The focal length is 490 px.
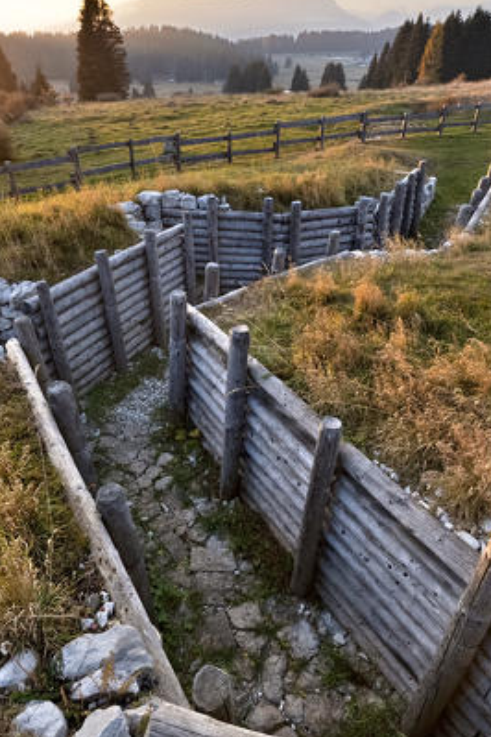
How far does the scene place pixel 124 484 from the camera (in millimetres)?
7200

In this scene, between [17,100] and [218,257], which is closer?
[218,257]

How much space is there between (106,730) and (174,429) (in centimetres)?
555

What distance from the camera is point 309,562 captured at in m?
5.41

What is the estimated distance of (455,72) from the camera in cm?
5908

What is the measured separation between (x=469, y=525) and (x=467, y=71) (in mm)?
71426

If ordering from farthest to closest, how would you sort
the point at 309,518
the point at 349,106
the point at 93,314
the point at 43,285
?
the point at 349,106 > the point at 93,314 > the point at 43,285 > the point at 309,518

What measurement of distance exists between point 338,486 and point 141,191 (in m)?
9.63

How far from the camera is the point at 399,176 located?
16.2 metres

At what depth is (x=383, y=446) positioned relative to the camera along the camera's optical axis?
4.97m

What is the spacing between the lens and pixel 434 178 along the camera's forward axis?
1958cm

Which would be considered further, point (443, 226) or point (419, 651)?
point (443, 226)

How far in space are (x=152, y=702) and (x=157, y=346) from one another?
768 centimetres

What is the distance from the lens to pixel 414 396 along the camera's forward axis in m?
5.33

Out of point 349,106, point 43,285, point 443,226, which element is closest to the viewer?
point 43,285

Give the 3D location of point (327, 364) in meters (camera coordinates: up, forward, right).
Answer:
(0.05, 5.88, 0.97)

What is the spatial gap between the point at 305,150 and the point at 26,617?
80.1 feet

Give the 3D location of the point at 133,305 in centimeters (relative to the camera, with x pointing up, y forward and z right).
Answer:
(119, 916, -210)

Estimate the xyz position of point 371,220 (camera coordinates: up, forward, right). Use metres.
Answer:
(3.89, 12.90, 3.30)

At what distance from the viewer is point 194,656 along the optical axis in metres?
5.34

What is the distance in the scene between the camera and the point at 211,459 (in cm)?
744

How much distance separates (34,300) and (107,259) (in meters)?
1.40

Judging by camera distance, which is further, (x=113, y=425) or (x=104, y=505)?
(x=113, y=425)
